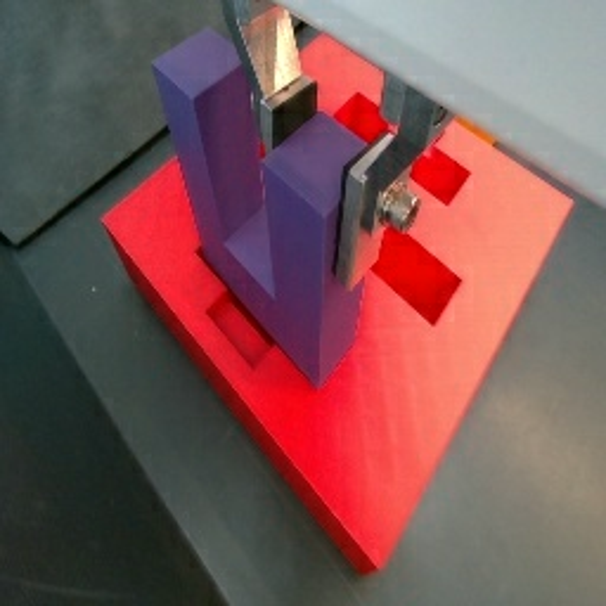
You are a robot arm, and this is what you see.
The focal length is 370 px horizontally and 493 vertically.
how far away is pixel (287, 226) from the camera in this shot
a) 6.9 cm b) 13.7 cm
b) 13.7 cm
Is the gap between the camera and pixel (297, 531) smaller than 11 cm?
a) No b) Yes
a) No
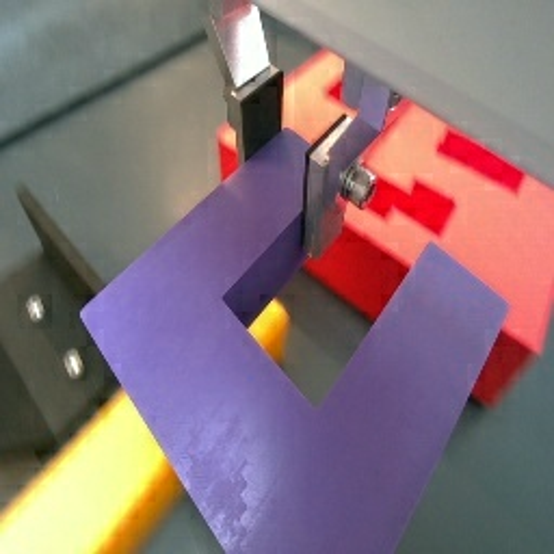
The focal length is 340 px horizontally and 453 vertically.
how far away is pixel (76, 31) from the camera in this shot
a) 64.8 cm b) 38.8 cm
b) 38.8 cm
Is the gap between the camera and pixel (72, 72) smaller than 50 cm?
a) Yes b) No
a) Yes
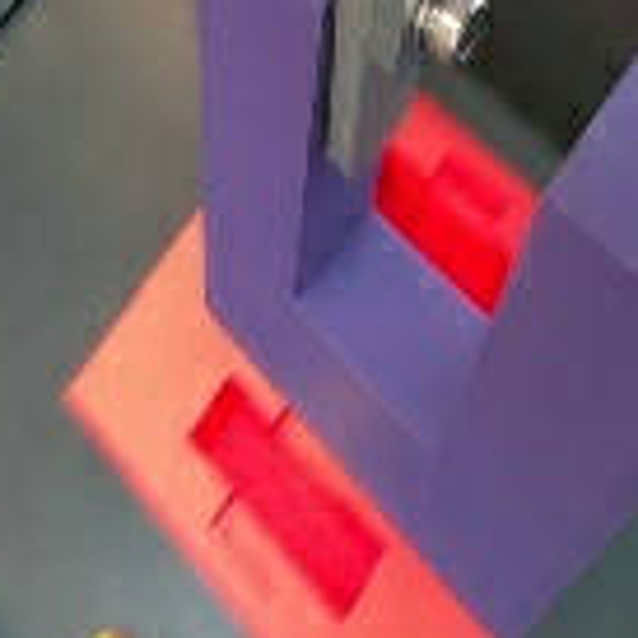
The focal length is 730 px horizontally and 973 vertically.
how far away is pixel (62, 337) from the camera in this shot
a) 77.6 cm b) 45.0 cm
b) 45.0 cm
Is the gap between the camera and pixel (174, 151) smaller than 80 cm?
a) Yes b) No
a) Yes
